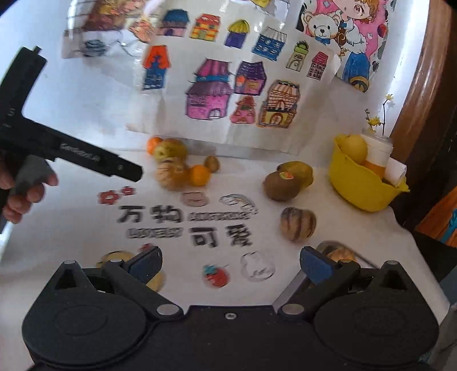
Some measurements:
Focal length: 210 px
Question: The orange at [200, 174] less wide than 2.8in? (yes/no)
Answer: Yes.

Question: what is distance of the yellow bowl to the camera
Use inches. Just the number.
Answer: 14.3

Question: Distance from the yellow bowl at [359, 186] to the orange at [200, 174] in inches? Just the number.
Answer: 11.8

